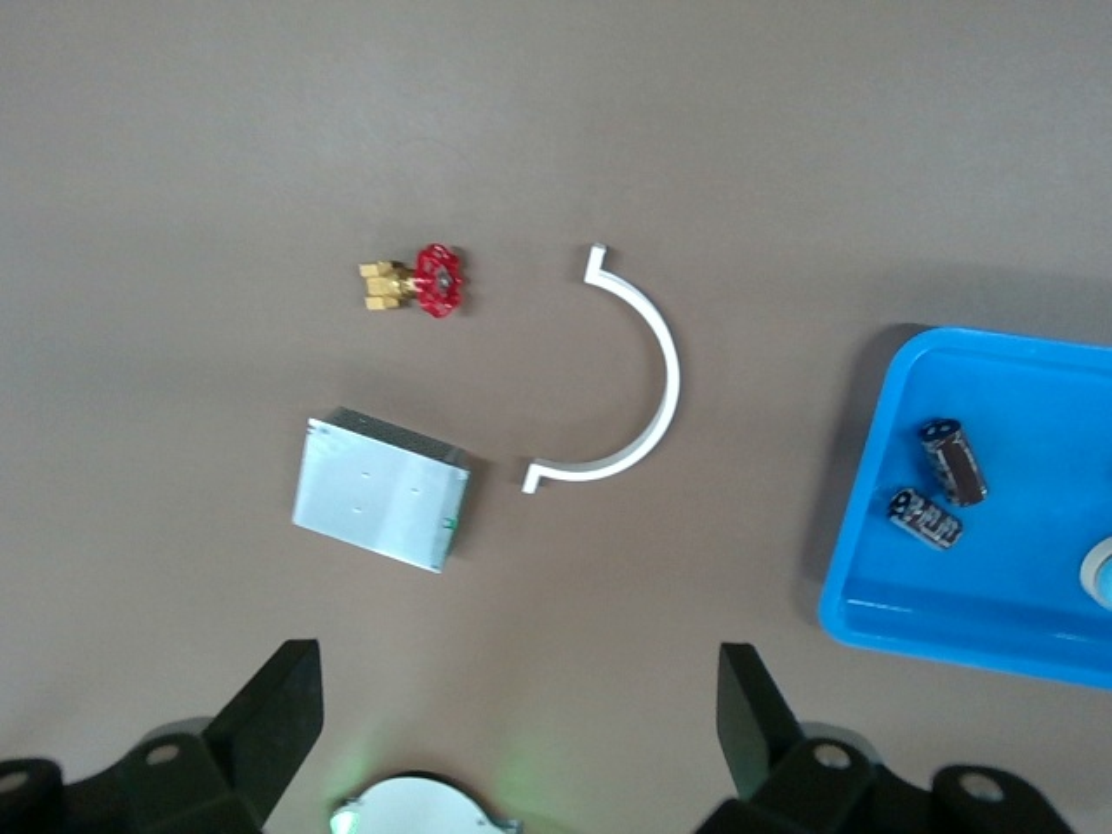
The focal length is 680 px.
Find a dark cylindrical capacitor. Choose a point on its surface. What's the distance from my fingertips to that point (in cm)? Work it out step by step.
Where the fingertips would meet: at (519, 678), depth ≈ 16.4 cm
Dark cylindrical capacitor: at (944, 442), depth ≈ 48.2 cm
Forward = object depth - fingertip depth = 48.2 - 16.4 = 31.8 cm
Right of the fingertips ≈ 28.6 cm
Down from the fingertips ≈ -4.9 cm
Total distance = √(forward² + right² + down²) = √(31.8² + 28.6² + (-4.9)²) = 43.0 cm
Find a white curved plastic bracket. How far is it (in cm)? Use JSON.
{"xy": [593, 469], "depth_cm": 52.7}
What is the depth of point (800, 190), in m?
0.465
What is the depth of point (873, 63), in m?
0.436
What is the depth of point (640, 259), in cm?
49.2
